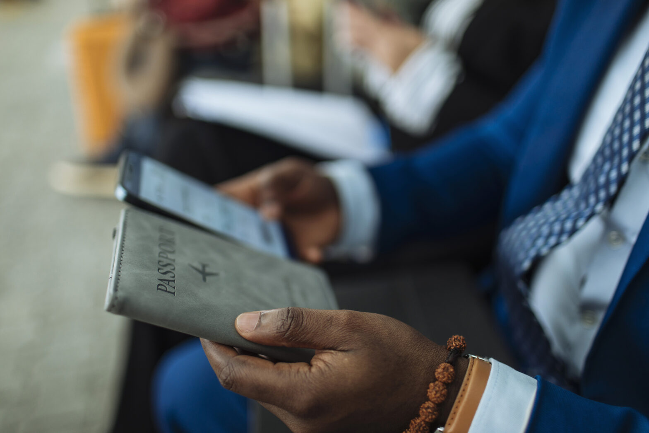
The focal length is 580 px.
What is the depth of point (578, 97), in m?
0.390
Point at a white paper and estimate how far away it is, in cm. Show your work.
Location: (289, 117)
Edge pixels: (178, 92), (389, 140)
Size in pixels = √((389 − 178)² + (140 − 92)²) = 216 px
Physical size ≈ 26.7 cm
Distance from the camera = focal length × physical size / size in pixels = 580 × 26.7 / 216 = 71.7 cm
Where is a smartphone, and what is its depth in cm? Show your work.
Location: (195, 204)
Edge pixels: (118, 166), (287, 245)
Size in pixels = √((287 − 118)² + (245 − 166)²) = 187 px
Physical size ≈ 12.5 cm
Distance from the camera = focal length × physical size / size in pixels = 580 × 12.5 / 187 = 38.8 cm
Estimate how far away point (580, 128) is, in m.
0.404
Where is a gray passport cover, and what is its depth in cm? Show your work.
Location: (204, 282)
Edge pixels: (113, 259), (337, 307)
Size in pixels = √((337 − 113)² + (307 − 259)²) = 229 px
Physical size ≈ 11.9 cm
Distance from the camera = focal length × physical size / size in pixels = 580 × 11.9 / 229 = 30.1 cm
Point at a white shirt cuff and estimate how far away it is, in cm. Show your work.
Location: (354, 209)
Edge pixels: (348, 160), (361, 261)
Size in pixels = √((361 − 348)² + (261 − 160)²) = 102 px
Physical size ≈ 8.8 cm
Distance from the camera = focal length × physical size / size in pixels = 580 × 8.8 / 102 = 50.0 cm
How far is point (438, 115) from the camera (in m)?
0.684
